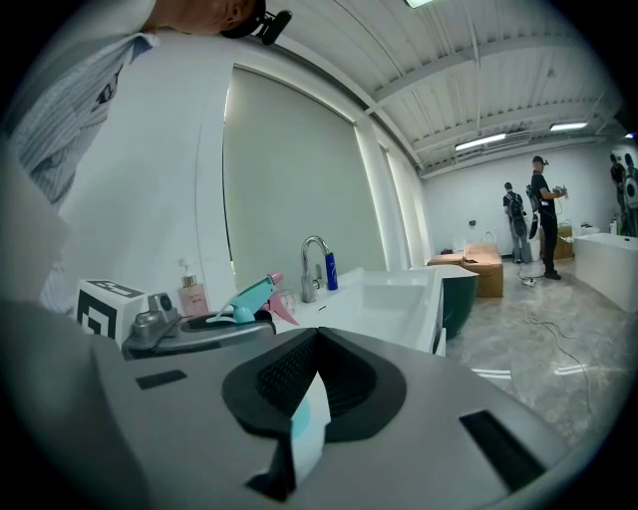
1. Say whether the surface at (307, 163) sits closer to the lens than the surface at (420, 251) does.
Yes
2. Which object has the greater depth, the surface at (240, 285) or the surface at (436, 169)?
The surface at (436, 169)
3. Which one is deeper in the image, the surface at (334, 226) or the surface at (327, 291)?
The surface at (334, 226)
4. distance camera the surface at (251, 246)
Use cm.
Roughly 68.5 centimetres
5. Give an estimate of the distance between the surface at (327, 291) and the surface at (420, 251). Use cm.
Roughly 231.4 centimetres
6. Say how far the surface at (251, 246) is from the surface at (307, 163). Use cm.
Roughly 75.3 centimetres
